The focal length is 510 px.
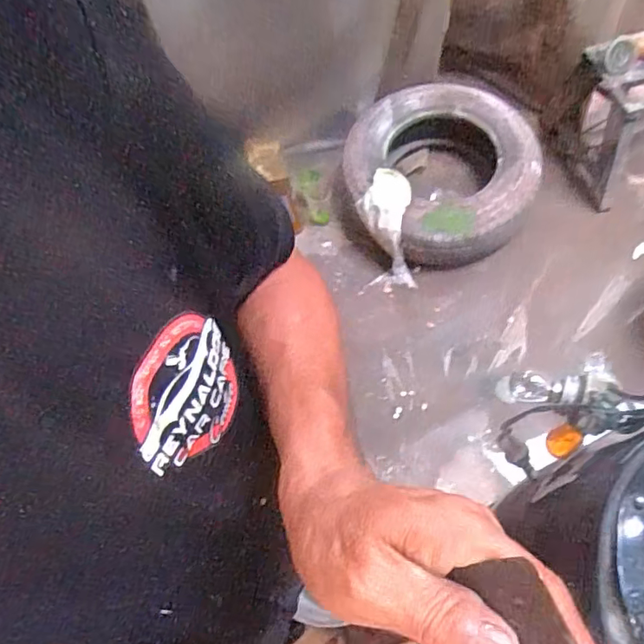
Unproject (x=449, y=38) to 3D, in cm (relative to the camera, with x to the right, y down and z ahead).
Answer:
(48.9, -105.6, 202.1)

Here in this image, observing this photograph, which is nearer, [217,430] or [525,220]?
[217,430]

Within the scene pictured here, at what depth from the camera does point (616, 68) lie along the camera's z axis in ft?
5.261

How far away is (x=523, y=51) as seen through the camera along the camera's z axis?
187.1cm

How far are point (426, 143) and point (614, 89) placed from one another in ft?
2.011

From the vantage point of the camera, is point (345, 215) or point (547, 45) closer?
point (345, 215)

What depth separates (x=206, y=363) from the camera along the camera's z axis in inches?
11.09

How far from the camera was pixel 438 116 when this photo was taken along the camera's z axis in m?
1.783

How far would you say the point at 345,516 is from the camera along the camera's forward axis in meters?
0.209

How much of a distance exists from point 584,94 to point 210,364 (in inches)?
77.64

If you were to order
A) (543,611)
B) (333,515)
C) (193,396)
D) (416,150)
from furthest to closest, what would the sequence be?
(416,150), (193,396), (333,515), (543,611)

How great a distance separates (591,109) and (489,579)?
2.164m

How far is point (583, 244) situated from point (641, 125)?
535 mm

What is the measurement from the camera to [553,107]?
1903 mm

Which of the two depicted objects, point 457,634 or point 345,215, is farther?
point 345,215

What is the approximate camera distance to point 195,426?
277 mm

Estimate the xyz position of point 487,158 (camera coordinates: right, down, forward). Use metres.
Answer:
(0.570, -0.554, 1.771)

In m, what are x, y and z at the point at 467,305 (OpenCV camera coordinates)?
(0.459, -0.049, 1.586)

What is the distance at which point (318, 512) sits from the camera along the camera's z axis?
22.0 cm

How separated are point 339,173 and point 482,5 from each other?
2.929 ft

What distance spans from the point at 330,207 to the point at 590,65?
0.985m

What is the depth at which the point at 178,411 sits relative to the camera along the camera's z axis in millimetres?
265

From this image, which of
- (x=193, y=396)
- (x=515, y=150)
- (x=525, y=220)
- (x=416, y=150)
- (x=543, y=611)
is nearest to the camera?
(x=543, y=611)
